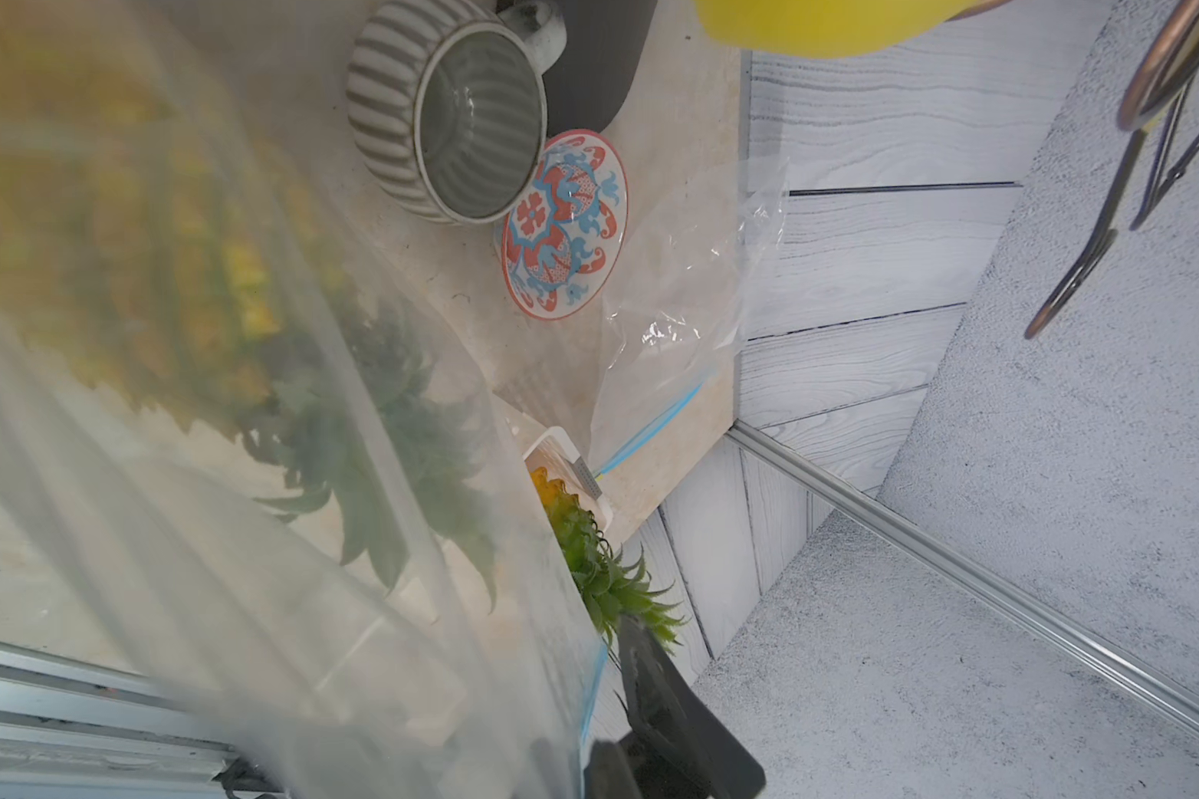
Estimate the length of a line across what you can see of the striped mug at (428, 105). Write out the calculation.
Physical size ≈ 10.7 cm
Endpoints: (346, 96), (546, 118)
Size in the image = √((546 − 346)² + (118 − 96)²) = 201 px
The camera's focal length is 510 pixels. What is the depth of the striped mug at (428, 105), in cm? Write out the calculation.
Depth = focal length × physical size / size in the image = 510 × 10.7 / 201 = 27.1 cm
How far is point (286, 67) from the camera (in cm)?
26.3
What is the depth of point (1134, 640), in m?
0.632
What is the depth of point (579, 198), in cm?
38.1
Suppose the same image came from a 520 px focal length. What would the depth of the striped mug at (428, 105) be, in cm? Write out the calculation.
Depth = focal length × physical size / size in the image = 520 × 10.7 / 201 = 27.7 cm
